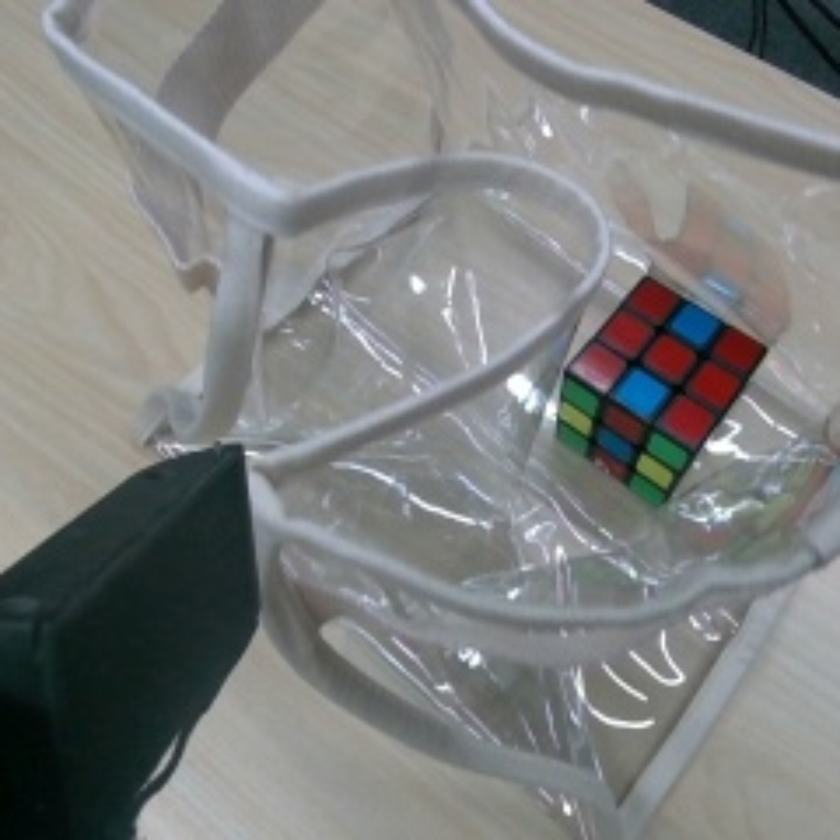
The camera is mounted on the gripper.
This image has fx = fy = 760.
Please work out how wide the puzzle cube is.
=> Just about 0.056 metres.
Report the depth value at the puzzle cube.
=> Around 0.287 metres.
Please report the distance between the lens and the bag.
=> Estimated at 0.376 metres.
